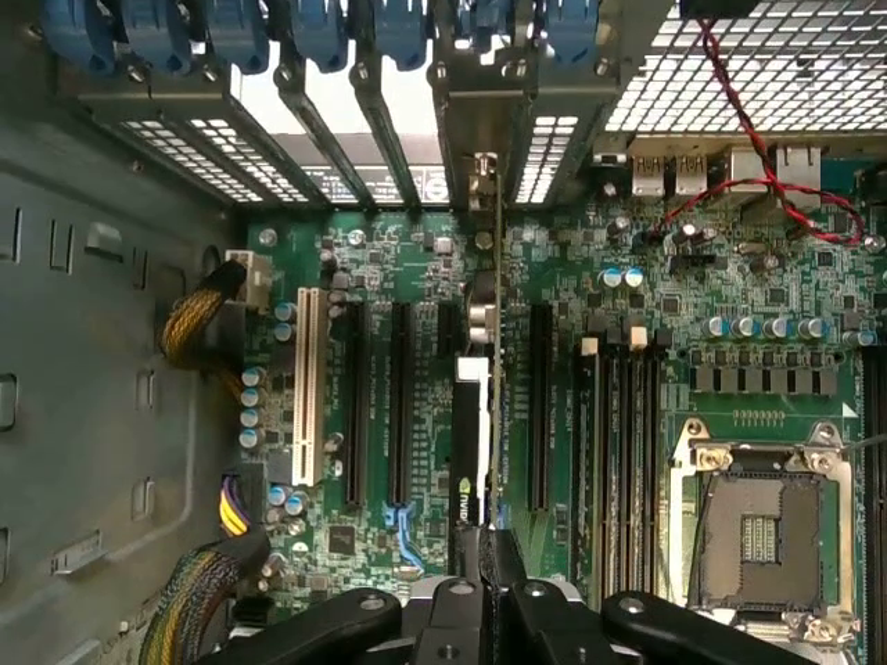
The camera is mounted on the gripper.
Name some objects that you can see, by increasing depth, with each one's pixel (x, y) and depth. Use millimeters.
1. blue plastic clip: [571, 24]; 125 mm
2. blue plastic clip: [399, 25]; 128 mm
3. blue plastic clip: [237, 29]; 130 mm
4. blue plastic clip: [320, 36]; 130 mm
5. blue plastic clip: [157, 33]; 130 mm
6. blue plastic clip: [76, 31]; 131 mm
7. black yellow cable bundle: [203, 578]; 174 mm
8. black yellow cable bundle: [180, 341]; 186 mm
9. black yellow cable bundle: [234, 518]; 210 mm
10. green motherboard: [646, 391]; 236 mm
11. black memory slot: [628, 388]; 236 mm
12. black memory slot: [541, 316]; 238 mm
13. white PCI slot: [311, 324]; 239 mm
14. black memory slot: [584, 394]; 240 mm
15. black memory slot: [402, 353]; 246 mm
16. black memory slot: [358, 366]; 247 mm

